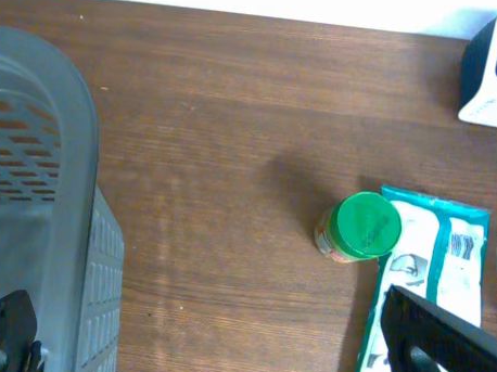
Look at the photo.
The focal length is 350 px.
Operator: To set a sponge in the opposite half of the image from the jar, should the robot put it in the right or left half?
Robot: left
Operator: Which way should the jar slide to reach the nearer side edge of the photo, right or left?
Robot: right
